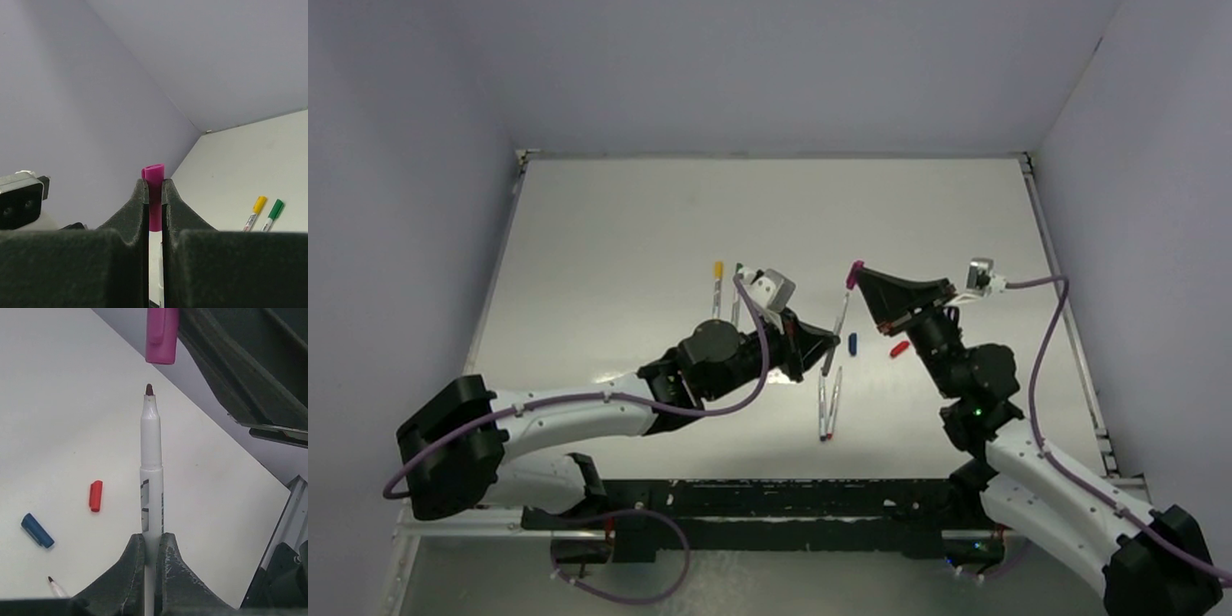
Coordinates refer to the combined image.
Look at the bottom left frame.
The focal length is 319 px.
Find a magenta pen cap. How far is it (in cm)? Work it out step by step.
Location: (162, 325)
Endpoints: (146, 326), (178, 326)
Size in the image = 178 − 146 = 32 px
Real size ≈ 1.1 cm
Depth = focal length × real size ÷ size in the image = 319 × 1.1 ÷ 32 = 11.0 cm
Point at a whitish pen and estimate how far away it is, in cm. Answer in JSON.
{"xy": [150, 468], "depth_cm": 12.9}
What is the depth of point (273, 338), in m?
0.12
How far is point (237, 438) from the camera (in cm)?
66.6
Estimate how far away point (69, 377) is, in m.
0.50
